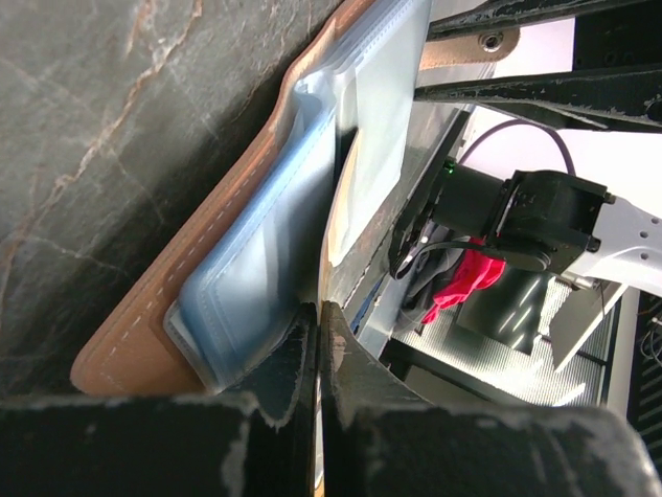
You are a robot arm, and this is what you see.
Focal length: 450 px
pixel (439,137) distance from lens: 16.4 inches
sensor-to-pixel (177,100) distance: 3.0 inches
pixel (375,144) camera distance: 6.2 inches
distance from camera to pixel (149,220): 3.3 inches
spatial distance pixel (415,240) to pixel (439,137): 3.8 inches
